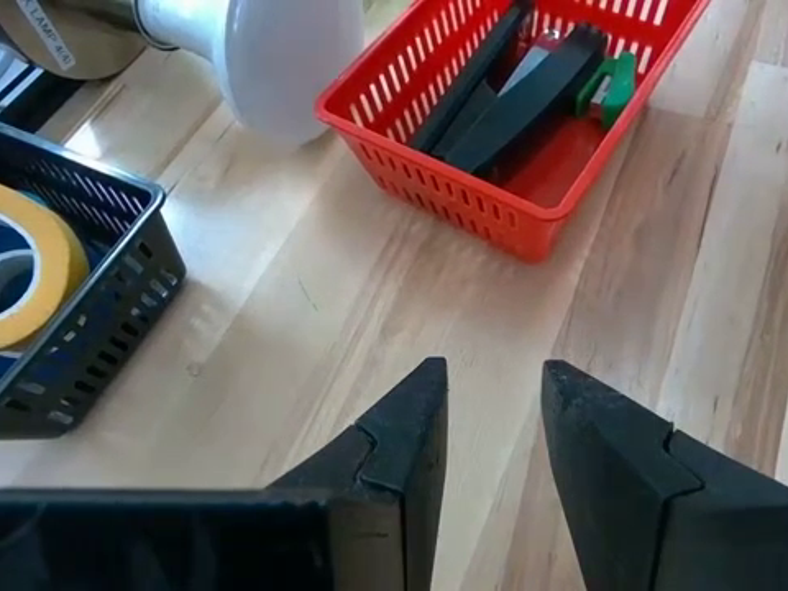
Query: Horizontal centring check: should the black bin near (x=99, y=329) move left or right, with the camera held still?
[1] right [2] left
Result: [1]
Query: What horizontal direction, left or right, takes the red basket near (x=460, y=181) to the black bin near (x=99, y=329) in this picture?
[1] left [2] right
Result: [1]
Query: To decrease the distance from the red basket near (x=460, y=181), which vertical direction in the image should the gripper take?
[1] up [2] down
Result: [1]
